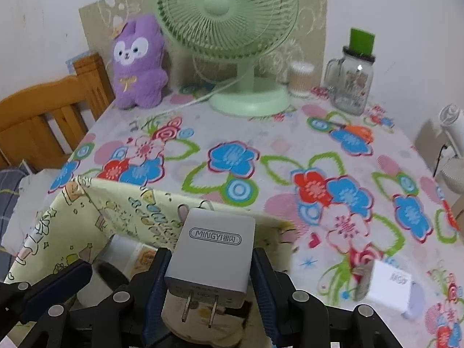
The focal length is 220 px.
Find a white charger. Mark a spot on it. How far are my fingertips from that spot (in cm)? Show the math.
Where the fingertips would meet: pixel (212, 259), depth ≈ 12.9 cm
White charger: pixel (214, 254), depth ≈ 10.5 cm
Forward = object depth − fingertip depth = 10.5 − 12.9 = -2.4 cm
Right of the fingertips ≈ 0.1 cm
Down from the fingertips ≈ -0.9 cm
Distance = √(forward² + right² + down²) = √((-2.4)² + 0.1² + (-0.9)²) = 2.6 cm
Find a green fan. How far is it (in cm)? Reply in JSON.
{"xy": [230, 14], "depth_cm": 22.3}
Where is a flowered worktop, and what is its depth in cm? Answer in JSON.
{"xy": [249, 166], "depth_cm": 30.5}
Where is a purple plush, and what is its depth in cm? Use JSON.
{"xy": [138, 61], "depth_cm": 38.8}
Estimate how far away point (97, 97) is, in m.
0.500
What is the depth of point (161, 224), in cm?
17.9
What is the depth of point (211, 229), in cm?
11.5
